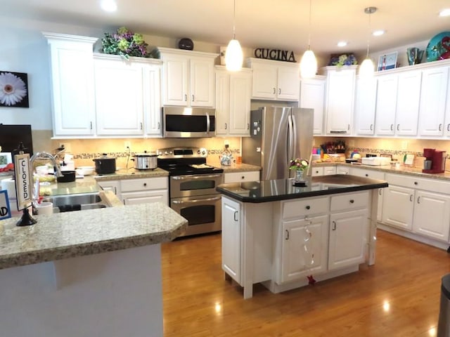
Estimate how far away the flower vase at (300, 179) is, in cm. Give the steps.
Edge pixels: (299, 169), (299, 187)
Real span ≈ 16.5 cm
Apparent span = 187 - 169 = 18 px
Focal length ≈ 310 px
Distance from the camera = focal length * real span / apparent span = 310 * 16.5 / 18 = 284.2 cm
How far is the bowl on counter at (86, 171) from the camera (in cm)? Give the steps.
Edge pixels: (75, 170), (95, 170)
Real span ≈ 22.6 cm
Apparent span = 95 - 75 = 20 px
Distance from the camera = focal length * real span / apparent span = 310 * 22.6 / 20 = 350.3 cm
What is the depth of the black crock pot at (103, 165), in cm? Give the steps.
Edge pixels: (92, 160), (115, 160)
Real span ≈ 27.1 cm
Apparent span = 115 - 92 = 23 px
Distance from the camera = focal length * real span / apparent span = 310 * 27.1 / 23 = 365.3 cm
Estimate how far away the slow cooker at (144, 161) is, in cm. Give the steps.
Edge pixels: (131, 159), (157, 159)
Real span ≈ 33.2 cm
Apparent span = 157 - 131 = 26 px
Distance from the camera = focal length * real span / apparent span = 310 * 33.2 / 26 = 395.8 cm
